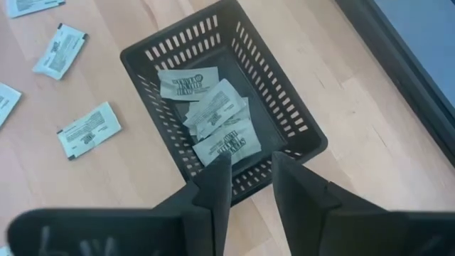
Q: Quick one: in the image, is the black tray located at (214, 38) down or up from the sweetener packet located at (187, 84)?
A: up
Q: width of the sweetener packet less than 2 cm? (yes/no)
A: no
